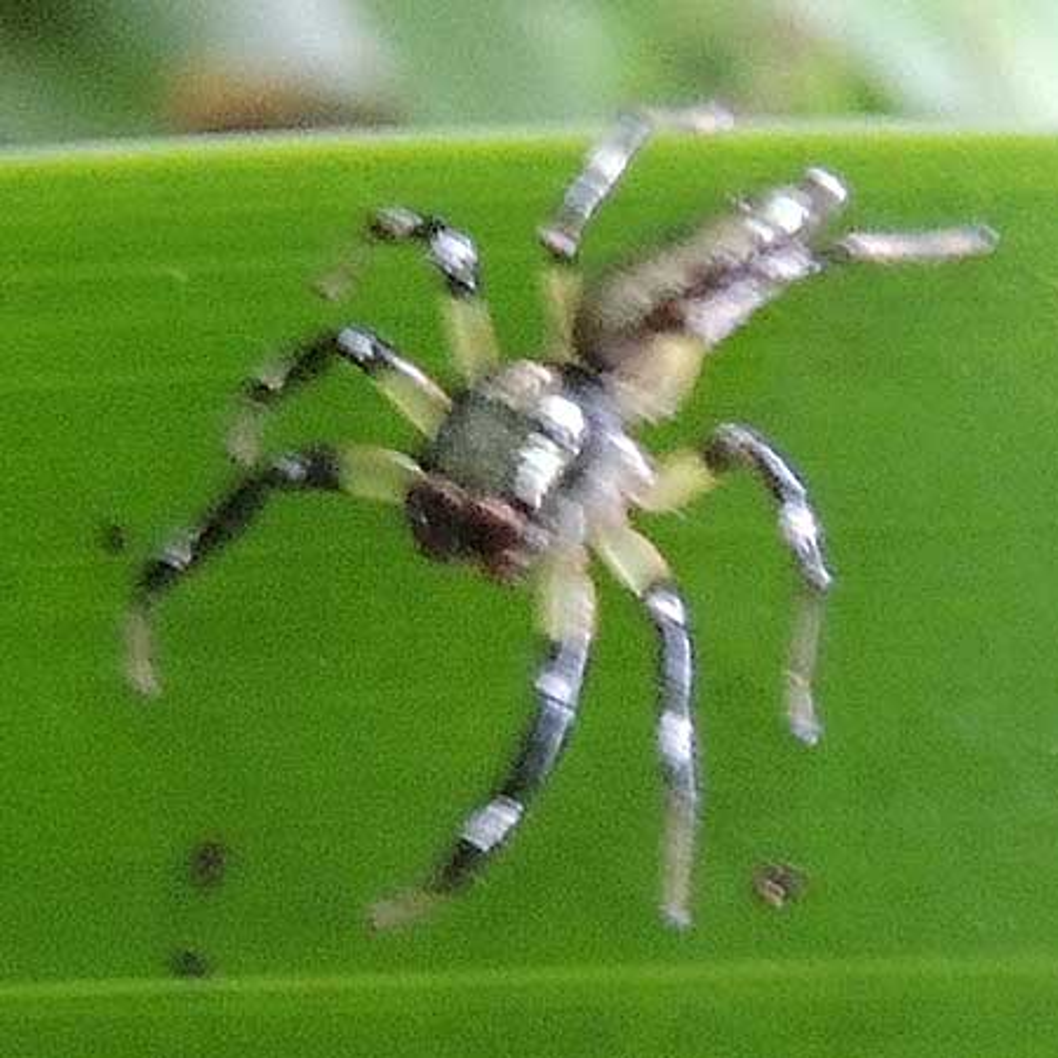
Query: Need depth of the silvery spider near (565, 461) from the camera. Answer in centimeters. Use a full sentence.
Result: From the lens, the silvery spider near (565, 461) is about 5.8 cm away.
Query: How far off is pixel (219, 854) from whoever took this picture? Answer in centimeters. Use a full sentence.
Result: Relative to the camera, pixel (219, 854) sits at a depth of 5.2 cm.
Query: I need the actual distance from pixel (835, 694) to the silvery spider near (565, 461), not the on-screen one. Answer in centimeters. Use a full sentence.
Result: The 3D distance between pixel (835, 694) and the silvery spider near (565, 461) comes to 0.8 cm.
Query: At what distance from the camera does pixel (880, 5) appear? Answer in centimeters. Use a full sentence.
Result: Pixel (880, 5) has a depth from the camera of 6.3 cm.
